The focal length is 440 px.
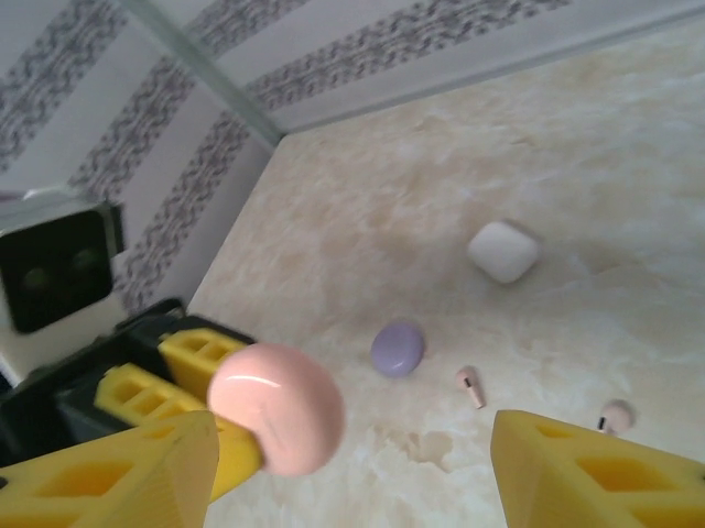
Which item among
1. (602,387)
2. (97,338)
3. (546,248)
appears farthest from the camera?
(546,248)

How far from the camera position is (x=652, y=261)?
0.999 feet

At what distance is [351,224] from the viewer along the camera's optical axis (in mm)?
552

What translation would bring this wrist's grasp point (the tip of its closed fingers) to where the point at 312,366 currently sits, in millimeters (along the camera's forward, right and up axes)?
(47, -14, 4)

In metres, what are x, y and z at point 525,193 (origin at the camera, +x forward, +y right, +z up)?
(0.406, 0.163, 0.071)

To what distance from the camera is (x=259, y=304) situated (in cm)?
59.2

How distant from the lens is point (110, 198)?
69.9 centimetres

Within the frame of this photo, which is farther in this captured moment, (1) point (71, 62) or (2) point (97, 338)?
(1) point (71, 62)

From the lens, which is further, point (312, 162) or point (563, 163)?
point (312, 162)

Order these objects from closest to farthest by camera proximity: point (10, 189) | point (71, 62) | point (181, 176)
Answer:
point (10, 189) → point (71, 62) → point (181, 176)

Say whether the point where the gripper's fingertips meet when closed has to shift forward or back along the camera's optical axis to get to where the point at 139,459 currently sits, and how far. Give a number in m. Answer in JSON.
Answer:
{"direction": "back", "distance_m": 0.024}

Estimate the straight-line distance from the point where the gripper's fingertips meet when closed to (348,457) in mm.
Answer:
313

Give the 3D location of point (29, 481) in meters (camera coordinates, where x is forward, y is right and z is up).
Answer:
(0.064, -0.048, -0.032)

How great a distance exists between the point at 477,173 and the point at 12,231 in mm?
411

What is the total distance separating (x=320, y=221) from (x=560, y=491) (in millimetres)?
552

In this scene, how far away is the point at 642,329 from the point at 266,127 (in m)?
0.761

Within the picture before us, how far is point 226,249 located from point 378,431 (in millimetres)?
475

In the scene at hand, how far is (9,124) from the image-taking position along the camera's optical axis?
0.604m

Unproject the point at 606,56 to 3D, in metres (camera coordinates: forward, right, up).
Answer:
(0.430, 0.254, 0.213)

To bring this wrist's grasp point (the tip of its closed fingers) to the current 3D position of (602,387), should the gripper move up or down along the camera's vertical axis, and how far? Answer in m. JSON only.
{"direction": "down", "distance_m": 0.044}

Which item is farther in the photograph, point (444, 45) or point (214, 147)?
point (214, 147)

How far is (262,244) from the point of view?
26.38 inches

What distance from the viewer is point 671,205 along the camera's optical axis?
31.7 centimetres

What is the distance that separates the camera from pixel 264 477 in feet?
1.394

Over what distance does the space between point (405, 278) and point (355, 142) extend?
0.973 feet

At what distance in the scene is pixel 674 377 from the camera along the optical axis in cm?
26.3

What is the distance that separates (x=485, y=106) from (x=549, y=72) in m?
0.074
